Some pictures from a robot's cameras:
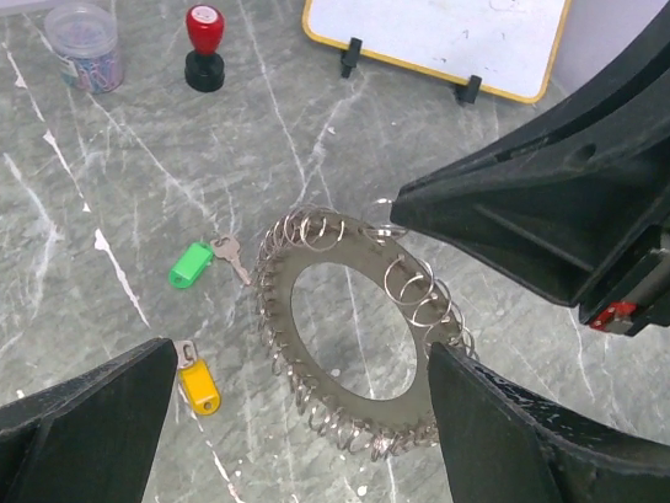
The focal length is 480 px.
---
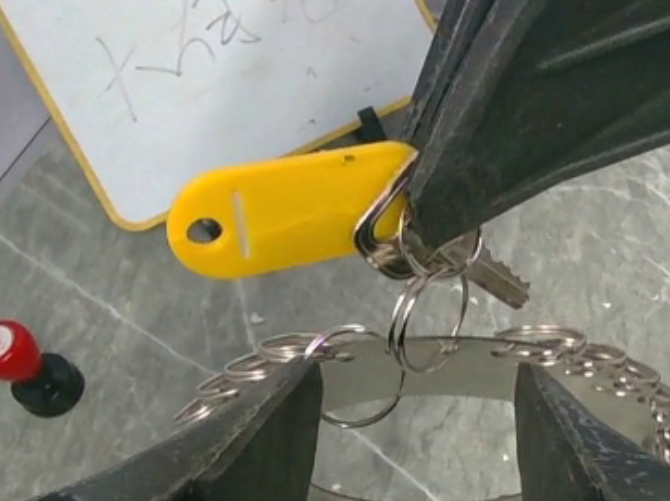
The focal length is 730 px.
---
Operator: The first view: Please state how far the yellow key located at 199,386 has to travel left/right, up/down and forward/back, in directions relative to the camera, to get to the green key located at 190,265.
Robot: 1.8 cm to the left, 9.7 cm up, 3.9 cm forward
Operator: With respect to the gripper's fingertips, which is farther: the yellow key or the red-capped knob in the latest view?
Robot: The red-capped knob
